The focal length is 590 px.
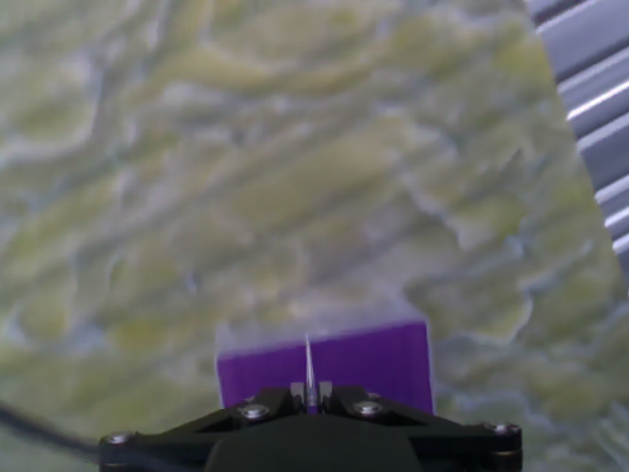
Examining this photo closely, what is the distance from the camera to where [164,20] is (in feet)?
1.033

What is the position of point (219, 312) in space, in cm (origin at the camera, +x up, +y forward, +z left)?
(-4.7, 36.1, 5.8)

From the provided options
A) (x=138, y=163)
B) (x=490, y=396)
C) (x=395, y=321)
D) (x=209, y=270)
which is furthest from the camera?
(x=490, y=396)

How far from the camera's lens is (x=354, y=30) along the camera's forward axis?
0.332m

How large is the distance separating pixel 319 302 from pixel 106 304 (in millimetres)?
126

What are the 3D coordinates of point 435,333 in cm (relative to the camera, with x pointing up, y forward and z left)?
(-6.5, 39.1, -8.0)

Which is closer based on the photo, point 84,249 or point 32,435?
point 84,249

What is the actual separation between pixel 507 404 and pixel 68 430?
28.9cm

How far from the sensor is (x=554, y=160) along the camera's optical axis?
37.3 centimetres

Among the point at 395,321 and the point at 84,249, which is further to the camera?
the point at 395,321

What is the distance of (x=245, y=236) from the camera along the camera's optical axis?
352 millimetres

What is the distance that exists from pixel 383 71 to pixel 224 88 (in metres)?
0.091

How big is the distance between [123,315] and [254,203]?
0.101 m

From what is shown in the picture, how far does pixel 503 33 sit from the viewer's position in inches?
13.67

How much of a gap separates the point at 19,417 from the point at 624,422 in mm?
414

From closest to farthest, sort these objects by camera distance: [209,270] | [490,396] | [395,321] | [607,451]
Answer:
[209,270], [395,321], [490,396], [607,451]

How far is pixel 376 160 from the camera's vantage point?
1.160 ft

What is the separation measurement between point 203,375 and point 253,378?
5.6cm

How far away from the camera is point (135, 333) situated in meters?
0.356

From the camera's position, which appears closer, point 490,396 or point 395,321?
point 395,321

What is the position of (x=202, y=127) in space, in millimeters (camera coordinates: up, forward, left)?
(61, 332, 63)

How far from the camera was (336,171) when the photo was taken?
351 mm

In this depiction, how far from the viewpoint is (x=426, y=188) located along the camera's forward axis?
36.3 centimetres
